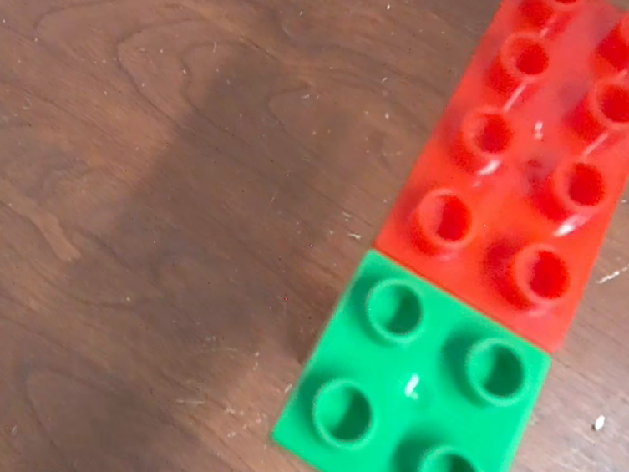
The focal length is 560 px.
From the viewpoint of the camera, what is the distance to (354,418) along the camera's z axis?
0.265 ft

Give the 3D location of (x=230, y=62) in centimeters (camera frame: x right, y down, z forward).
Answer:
(-3.9, -7.4, 25.4)

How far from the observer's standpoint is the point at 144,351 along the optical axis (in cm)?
21.2

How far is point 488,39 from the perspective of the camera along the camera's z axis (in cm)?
10.7

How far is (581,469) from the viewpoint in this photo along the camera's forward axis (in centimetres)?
21.5

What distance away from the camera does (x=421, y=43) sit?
0.265m

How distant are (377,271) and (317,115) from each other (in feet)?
0.561

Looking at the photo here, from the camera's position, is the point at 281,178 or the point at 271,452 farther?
the point at 281,178

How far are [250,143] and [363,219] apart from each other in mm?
58

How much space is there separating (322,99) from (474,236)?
17.3cm

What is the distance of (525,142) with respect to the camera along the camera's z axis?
0.328 feet

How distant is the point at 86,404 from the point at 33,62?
14.6 cm

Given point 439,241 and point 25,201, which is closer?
point 439,241

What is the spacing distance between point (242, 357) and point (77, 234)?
0.272 feet

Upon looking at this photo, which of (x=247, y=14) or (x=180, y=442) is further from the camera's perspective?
(x=247, y=14)

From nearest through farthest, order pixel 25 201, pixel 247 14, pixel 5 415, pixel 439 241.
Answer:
pixel 439 241 < pixel 5 415 < pixel 25 201 < pixel 247 14

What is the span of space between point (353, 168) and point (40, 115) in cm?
13.9

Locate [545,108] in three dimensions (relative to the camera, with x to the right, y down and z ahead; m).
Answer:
(0.040, -0.021, 0.103)

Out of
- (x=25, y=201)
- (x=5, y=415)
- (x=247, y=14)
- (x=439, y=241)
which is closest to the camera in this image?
(x=439, y=241)

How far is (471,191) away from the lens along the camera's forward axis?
95mm

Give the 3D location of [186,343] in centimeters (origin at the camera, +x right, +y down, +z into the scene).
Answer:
(-5.0, 3.9, 21.4)

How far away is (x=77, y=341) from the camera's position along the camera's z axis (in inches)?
8.29

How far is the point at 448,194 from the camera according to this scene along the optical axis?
91 mm
